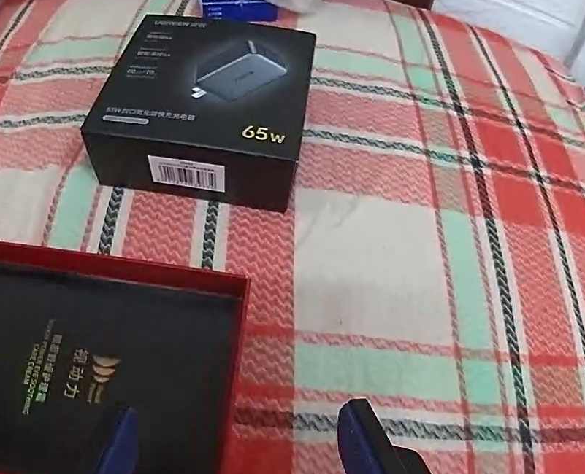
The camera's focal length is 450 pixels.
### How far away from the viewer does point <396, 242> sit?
Approximately 8.2 in

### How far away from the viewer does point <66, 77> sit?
Approximately 9.5 in

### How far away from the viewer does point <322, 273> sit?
Approximately 7.7 in

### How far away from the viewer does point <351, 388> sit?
Approximately 6.6 in

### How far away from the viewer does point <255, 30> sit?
Approximately 8.5 in

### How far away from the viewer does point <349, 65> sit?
Approximately 10.8 in

